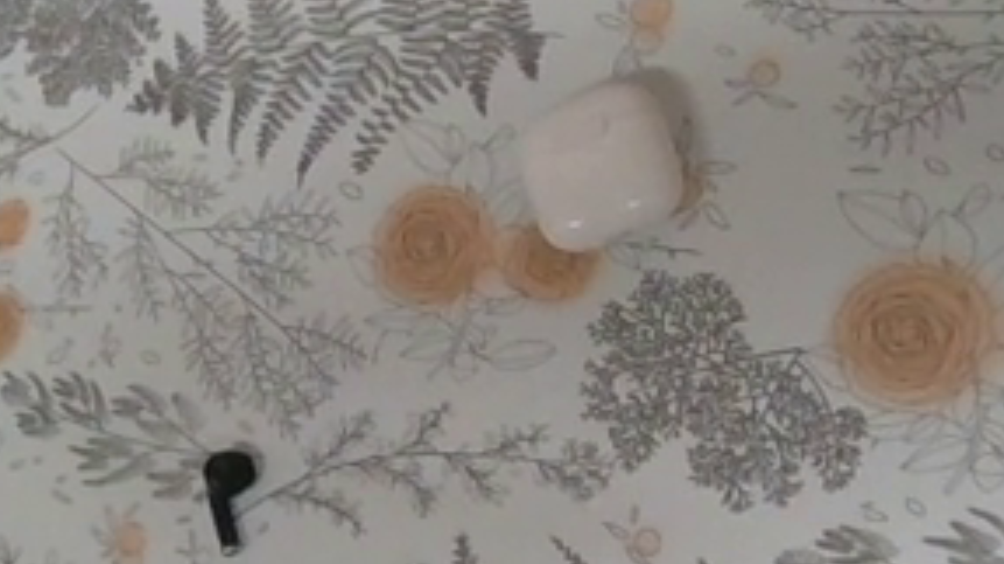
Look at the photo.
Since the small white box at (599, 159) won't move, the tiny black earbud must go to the right in the image to meet it.
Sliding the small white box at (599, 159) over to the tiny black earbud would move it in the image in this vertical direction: down.
